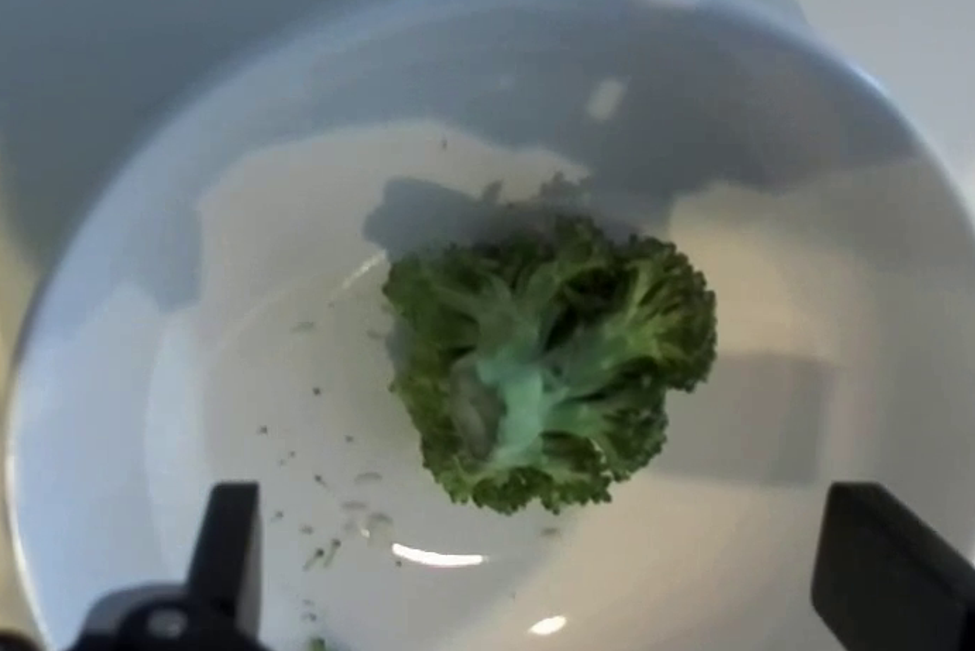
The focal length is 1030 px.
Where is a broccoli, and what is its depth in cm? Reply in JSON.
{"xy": [556, 319], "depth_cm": 20.2}
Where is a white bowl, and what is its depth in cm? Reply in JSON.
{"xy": [412, 117], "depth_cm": 19.8}
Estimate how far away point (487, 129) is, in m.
0.202
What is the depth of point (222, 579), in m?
0.127
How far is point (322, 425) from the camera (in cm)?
22.8
